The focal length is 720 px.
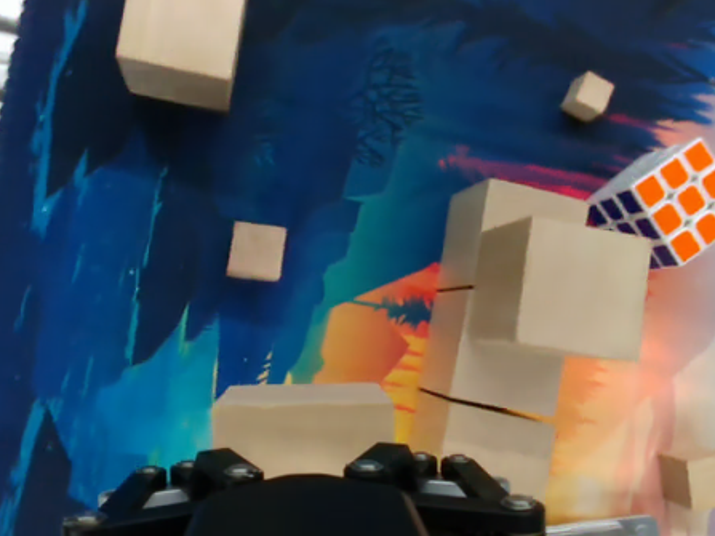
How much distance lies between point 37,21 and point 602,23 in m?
0.348

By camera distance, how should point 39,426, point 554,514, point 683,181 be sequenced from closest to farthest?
point 39,426, point 683,181, point 554,514

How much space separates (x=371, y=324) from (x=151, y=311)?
0.132m

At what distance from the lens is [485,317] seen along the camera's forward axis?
1.221 ft

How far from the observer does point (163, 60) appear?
36.1 cm

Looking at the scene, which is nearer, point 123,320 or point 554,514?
point 123,320

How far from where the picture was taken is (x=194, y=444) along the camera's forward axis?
0.415 meters

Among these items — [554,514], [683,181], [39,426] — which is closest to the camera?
[39,426]

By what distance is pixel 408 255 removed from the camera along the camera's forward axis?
1.465 ft

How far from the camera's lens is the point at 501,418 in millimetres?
392

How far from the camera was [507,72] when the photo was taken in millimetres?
464

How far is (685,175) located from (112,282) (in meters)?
0.334

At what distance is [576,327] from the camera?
0.338 m

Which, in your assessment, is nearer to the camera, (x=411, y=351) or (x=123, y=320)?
(x=123, y=320)

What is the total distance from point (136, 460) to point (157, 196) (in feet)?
0.503

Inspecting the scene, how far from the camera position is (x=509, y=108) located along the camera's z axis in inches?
18.25

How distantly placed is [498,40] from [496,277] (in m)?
0.178

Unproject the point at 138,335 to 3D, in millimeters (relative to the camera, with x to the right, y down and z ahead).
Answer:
(-127, 39, 411)

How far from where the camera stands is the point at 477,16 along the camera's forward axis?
18.15 inches

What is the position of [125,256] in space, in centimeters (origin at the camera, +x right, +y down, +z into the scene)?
(-13.4, -0.7, 41.1)

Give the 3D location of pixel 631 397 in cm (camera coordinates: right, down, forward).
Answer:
(17.3, 8.2, 47.3)

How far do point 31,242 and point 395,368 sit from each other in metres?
0.226

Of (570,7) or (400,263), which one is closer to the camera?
(400,263)
